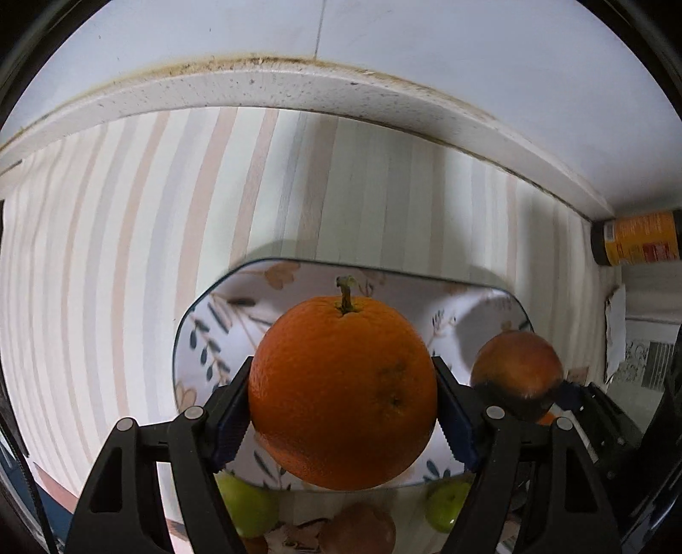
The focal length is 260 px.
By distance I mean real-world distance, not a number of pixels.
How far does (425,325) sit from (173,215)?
19.8cm

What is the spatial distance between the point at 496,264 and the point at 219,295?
0.215 m

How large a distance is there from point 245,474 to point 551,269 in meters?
0.336

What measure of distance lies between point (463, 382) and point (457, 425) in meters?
0.134

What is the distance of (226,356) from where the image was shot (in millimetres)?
153

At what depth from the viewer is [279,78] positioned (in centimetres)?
13.3

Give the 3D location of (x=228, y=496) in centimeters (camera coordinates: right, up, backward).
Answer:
(-7.6, -13.7, -12.0)

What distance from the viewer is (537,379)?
0.107 metres

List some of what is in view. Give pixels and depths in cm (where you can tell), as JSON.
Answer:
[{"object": "orange-labelled container", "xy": [635, 239]}, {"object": "green apple", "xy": [249, 503], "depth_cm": 12.1}, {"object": "white ledge", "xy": [299, 85], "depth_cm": 14.1}, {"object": "brownish fruit", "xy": [362, 533]}, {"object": "floral dish", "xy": [205, 341], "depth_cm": 14.3}, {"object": "striped mat", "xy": [128, 235], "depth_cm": 14.7}]

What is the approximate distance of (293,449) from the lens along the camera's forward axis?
0.241 feet

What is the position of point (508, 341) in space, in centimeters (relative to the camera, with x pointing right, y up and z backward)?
(9.6, -3.0, -12.8)

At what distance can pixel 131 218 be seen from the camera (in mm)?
147

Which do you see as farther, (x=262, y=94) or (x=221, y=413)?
(x=262, y=94)

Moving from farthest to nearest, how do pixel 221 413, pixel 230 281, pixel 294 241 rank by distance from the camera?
pixel 294 241, pixel 230 281, pixel 221 413

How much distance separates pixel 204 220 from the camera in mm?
159

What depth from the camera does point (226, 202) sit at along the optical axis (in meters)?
0.161

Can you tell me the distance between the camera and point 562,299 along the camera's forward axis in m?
0.219

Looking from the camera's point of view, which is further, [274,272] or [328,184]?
[328,184]
